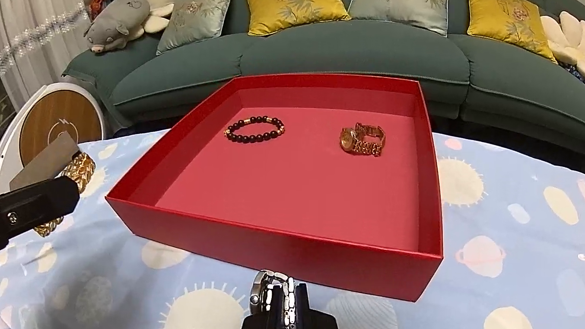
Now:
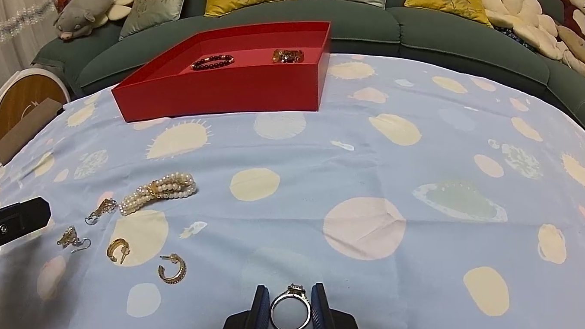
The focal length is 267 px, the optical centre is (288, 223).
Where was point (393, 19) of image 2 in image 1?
[462, 54]
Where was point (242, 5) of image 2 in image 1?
[290, 24]
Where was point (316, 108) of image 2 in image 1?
[415, 299]
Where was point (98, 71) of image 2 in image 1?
[133, 89]
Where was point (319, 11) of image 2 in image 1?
[380, 39]
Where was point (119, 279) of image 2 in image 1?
out of view
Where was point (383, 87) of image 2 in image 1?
[498, 227]
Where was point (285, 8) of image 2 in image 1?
[339, 32]
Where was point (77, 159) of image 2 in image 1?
[78, 276]
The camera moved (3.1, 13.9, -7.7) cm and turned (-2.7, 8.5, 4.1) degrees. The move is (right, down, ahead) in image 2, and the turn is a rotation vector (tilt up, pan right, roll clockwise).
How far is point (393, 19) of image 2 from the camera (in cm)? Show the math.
Match in image 1: (462, 54)
Lens distortion: too large to triangulate
Depth by eye ≈ 66.0 cm
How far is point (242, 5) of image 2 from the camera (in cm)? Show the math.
Match in image 1: (290, 24)
Lens distortion: too large to triangulate
Depth by eye ≈ 87.2 cm
